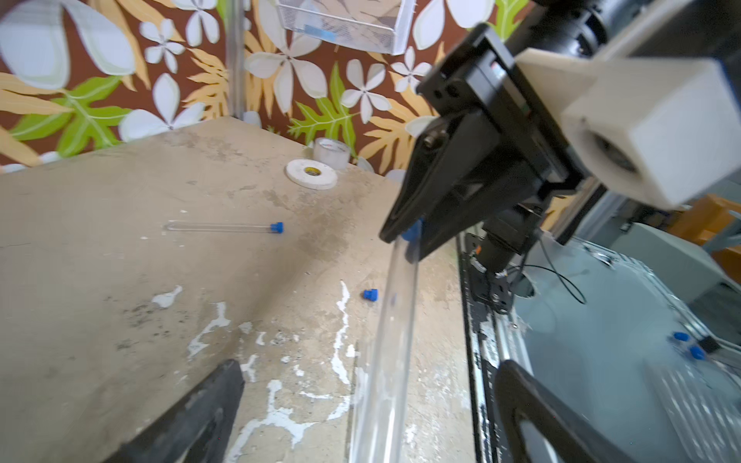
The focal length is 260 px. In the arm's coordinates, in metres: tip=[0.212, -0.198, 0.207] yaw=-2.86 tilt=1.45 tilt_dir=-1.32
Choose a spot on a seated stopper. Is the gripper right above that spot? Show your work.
Seated stopper: at (412, 233)
Where the gripper would land: below the picture
Gap right in the picture ≈ 0.025 m
Gap up in the picture ≈ 0.079 m
Picture right, in the arm's axes = (cos(yaw), sin(yaw)) = (cos(-2.86), sin(-2.86)) = (-0.961, -0.278)
Picture up, in the arm's axes = (-sin(yaw), cos(yaw)) = (0.278, -0.961)
Move = gap right × picture right + gap up × picture up = 0.025 × (-0.961, -0.278) + 0.079 × (0.278, -0.961) = (-0.002, -0.083) m
Target = tip + move = (0.212, -0.198) + (-0.002, -0.083) = (0.210, -0.281) m
Distance to move = √((-0.002)² + (-0.083)²) = 0.083 m
Lined up (within 0.02 m)? 0.083 ≥ 0.02, so no
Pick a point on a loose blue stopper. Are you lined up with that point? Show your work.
Loose blue stopper: at (371, 294)
Where the gripper would land: below the picture
Gap right in the picture ≈ 0.050 m
Gap up in the picture ≈ 0.218 m
Picture right, in the arm's axes = (cos(yaw), sin(yaw)) = (cos(-2.86), sin(-2.86)) = (-0.961, -0.278)
Picture up, in the arm's axes = (-sin(yaw), cos(yaw)) = (0.278, -0.961)
Move = gap right × picture right + gap up × picture up = 0.050 × (-0.961, -0.278) + 0.218 × (0.278, -0.961) = (0.013, -0.223) m
Target = tip + move = (0.212, -0.198) + (0.013, -0.223) = (0.225, -0.421) m
Distance to move = √(0.013² + (-0.223)²) = 0.223 m
Lined up (within 0.02 m)? 0.223 ≥ 0.02, so no
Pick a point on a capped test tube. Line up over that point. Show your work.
Capped test tube: at (225, 228)
Where the gripper would land: below the picture
Gap right in the picture ≈ -0.189 m
Gap up in the picture ≈ 0.295 m
Picture right, in the arm's axes = (cos(yaw), sin(yaw)) = (cos(-2.86), sin(-2.86)) = (-0.961, -0.278)
Picture up, in the arm's axes = (-sin(yaw), cos(yaw)) = (0.278, -0.961)
Move = gap right × picture right + gap up × picture up = -0.189 × (-0.961, -0.278) + 0.295 × (0.278, -0.961) = (0.264, -0.231) m
Target = tip + move = (0.212, -0.198) + (0.264, -0.231) = (0.476, -0.429) m
Distance to move = √(0.264² + (-0.231)²) = 0.351 m
Already lined up (within 0.02 m)? 0.351 ≥ 0.02, so no
